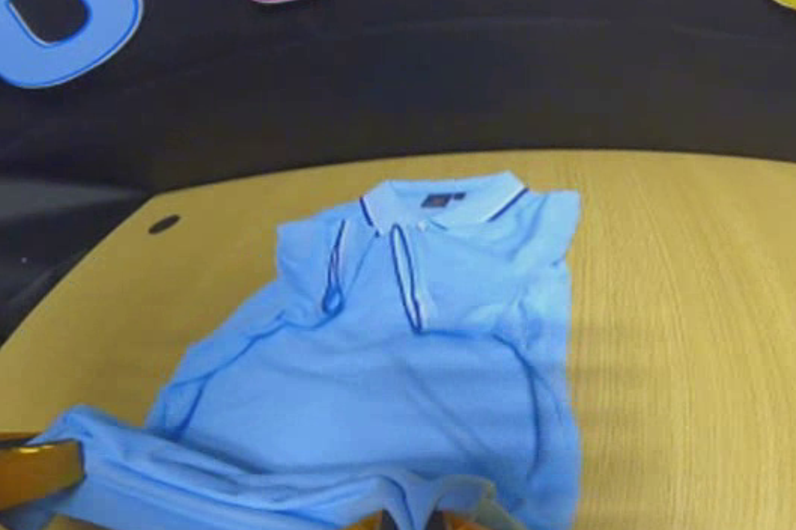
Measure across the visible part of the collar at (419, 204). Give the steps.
Real span ≈ 17.8 cm
Edge pixels: (362, 209), (521, 196)
Apparent span = sqrt((521 - 362)^2 + (209 - 196)^2) = 160 px
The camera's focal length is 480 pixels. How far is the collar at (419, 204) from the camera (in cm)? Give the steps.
Distance = focal length * real span / apparent span = 480 * 17.8 / 160 = 53.4 cm
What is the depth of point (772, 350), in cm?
29.0
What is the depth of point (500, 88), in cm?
51.8
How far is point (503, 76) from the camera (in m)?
0.501
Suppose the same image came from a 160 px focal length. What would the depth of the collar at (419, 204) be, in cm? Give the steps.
Distance = focal length * real span / apparent span = 160 * 17.8 / 160 = 17.8 cm
